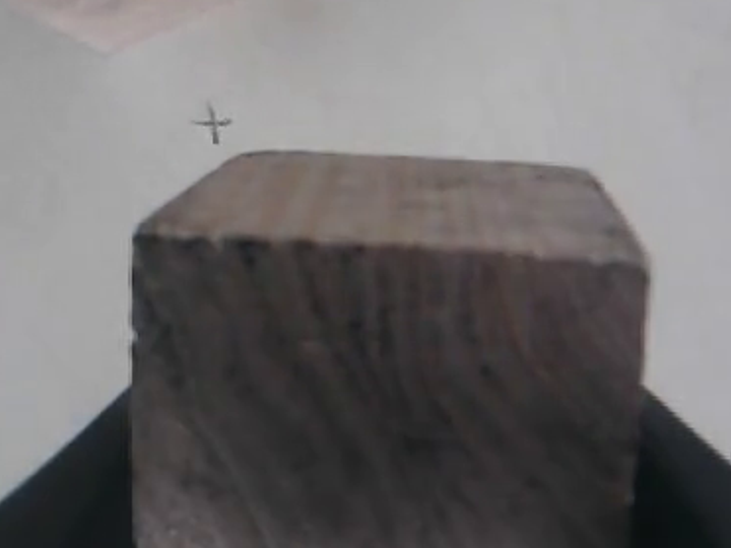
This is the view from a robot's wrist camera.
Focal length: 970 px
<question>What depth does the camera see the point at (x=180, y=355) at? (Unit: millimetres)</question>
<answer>87 mm</answer>
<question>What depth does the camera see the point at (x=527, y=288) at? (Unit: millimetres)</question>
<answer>83 mm</answer>
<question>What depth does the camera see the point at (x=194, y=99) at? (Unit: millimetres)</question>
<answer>222 mm</answer>
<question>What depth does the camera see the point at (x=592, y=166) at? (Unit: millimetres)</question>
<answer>214 mm</answer>
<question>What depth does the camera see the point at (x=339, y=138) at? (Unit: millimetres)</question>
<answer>220 mm</answer>
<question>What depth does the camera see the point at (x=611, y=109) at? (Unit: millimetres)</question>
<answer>213 mm</answer>
